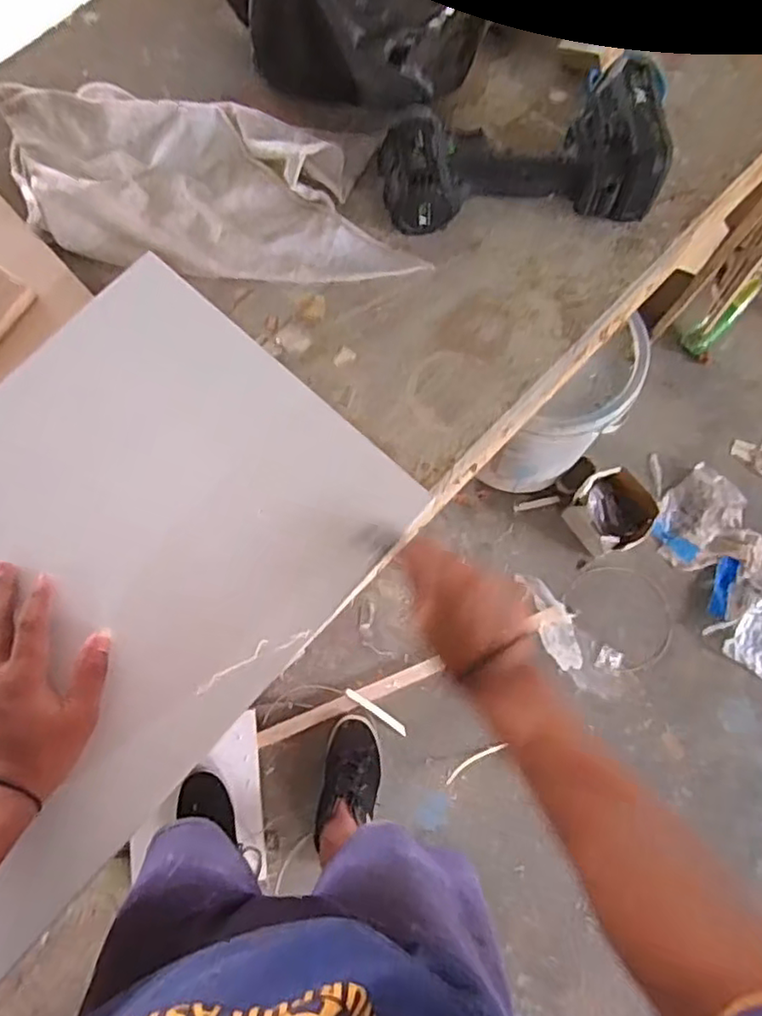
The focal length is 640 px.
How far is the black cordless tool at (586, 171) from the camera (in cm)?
55.6
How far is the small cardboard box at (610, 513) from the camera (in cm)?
129.3
